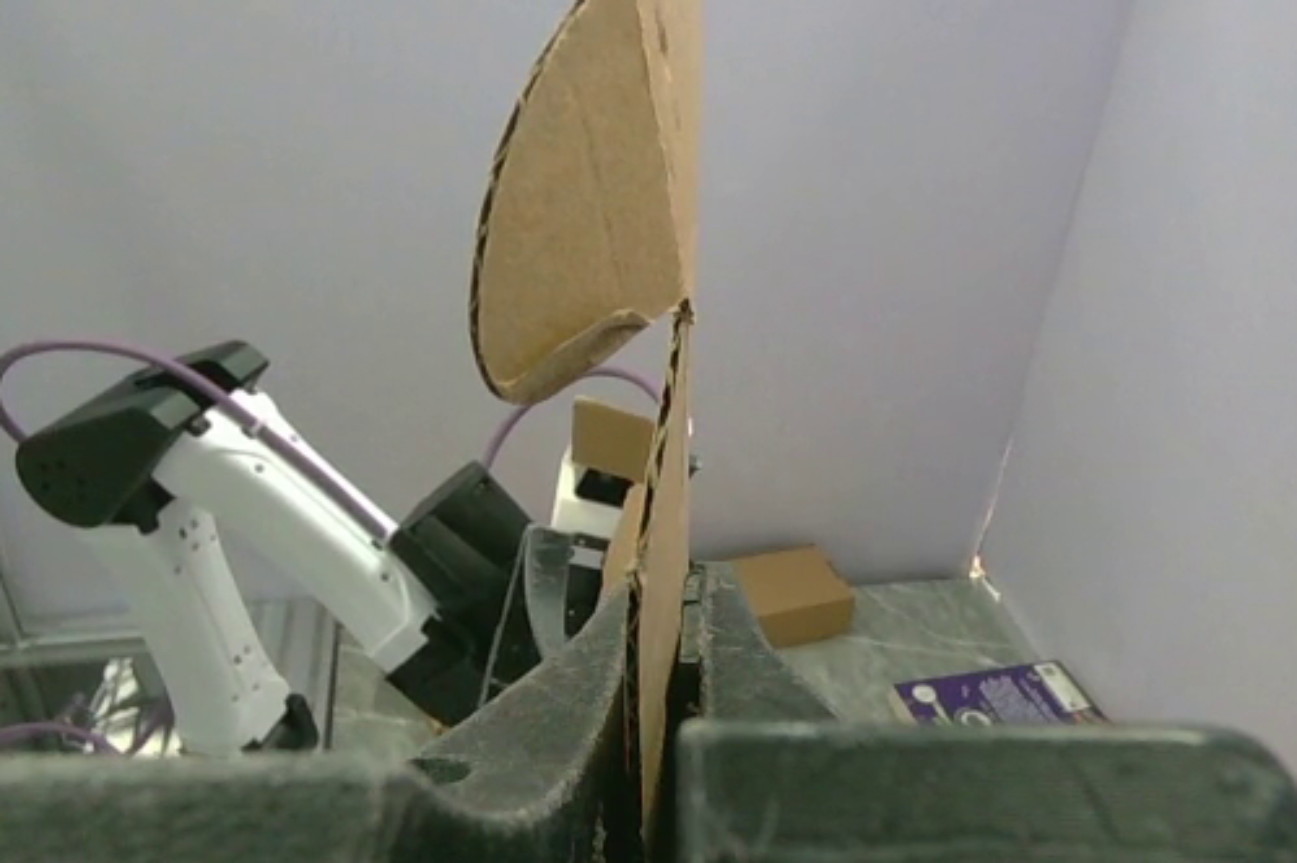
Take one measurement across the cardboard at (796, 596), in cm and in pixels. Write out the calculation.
Real span ≈ 10.0 cm
Opposite edges: (787, 551), (806, 640)
Span in pixels = √((806 − 787)² + (640 − 551)²) = 91 px
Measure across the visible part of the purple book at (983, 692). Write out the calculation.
Real span ≈ 19.8 cm
Opposite edges: (892, 692), (1082, 692)
Span in pixels = 1082 − 892 = 190 px
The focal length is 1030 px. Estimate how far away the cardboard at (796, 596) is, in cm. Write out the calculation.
Distance from the camera = focal length × real span / span in pixels = 1030 × 10.0 / 91 = 113.2 cm
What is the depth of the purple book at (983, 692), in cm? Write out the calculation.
Distance from the camera = focal length × real span / span in pixels = 1030 × 19.8 / 190 = 107.3 cm
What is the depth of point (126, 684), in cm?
97.7
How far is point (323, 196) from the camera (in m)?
0.832
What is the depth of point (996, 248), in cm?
101.7
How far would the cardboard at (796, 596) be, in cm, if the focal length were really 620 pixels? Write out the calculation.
Distance from the camera = focal length × real span / span in pixels = 620 × 10.0 / 91 = 68.1 cm
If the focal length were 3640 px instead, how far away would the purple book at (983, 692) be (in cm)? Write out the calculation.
Distance from the camera = focal length × real span / span in pixels = 3640 × 19.8 / 190 = 379.3 cm
